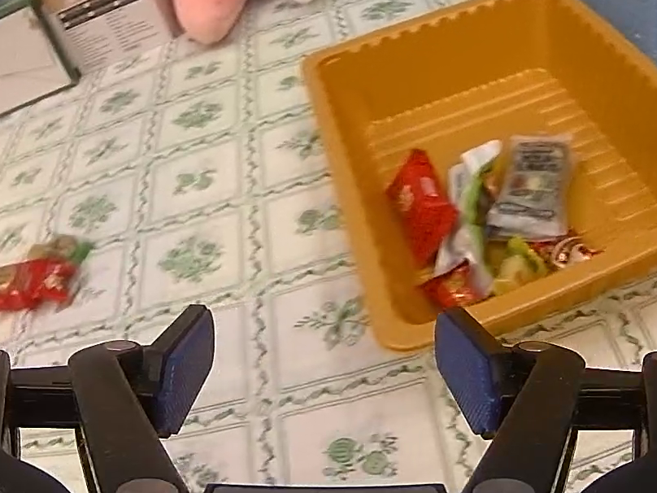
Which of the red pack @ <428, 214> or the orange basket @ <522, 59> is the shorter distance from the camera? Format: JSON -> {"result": "red pack"}
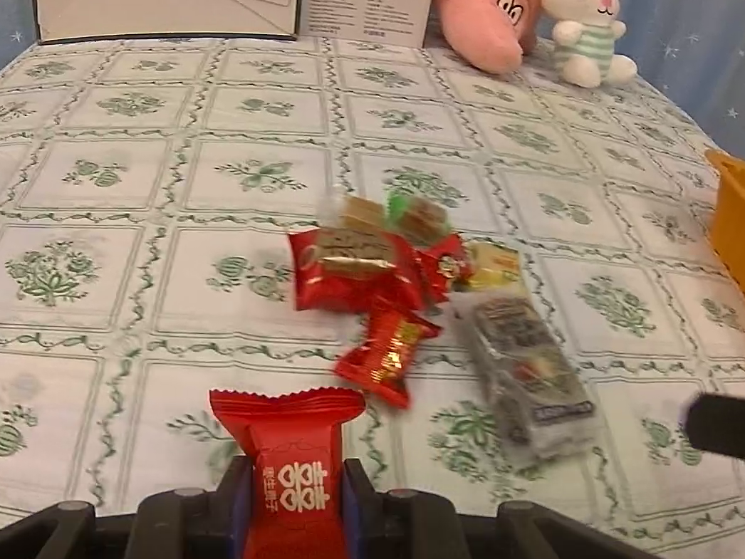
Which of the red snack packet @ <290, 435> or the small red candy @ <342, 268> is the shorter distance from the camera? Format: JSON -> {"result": "red snack packet"}
